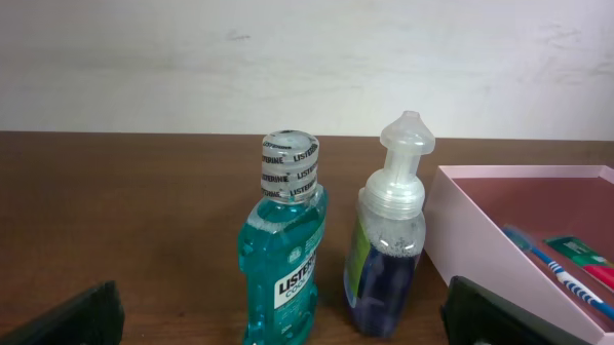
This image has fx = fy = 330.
(1) Is the toothpaste tube's pixel column index in the image higher than the teal mouthwash bottle located at x=279, y=238's?
Solution: yes
(2) Suppose scene points in front of the lens get negative z values. Which object's z is the minimum of the two, the toothpaste tube or the teal mouthwash bottle located at x=279, y=238?
Solution: the toothpaste tube
(3) If the gripper always grabs whichever remaining object is closest to the camera, would it grab the toothpaste tube later than the teal mouthwash bottle located at x=279, y=238?
Solution: yes
(4) From the camera's angle, does the toothpaste tube head right if it's pushed away from the teal mouthwash bottle located at x=279, y=238?
Solution: yes
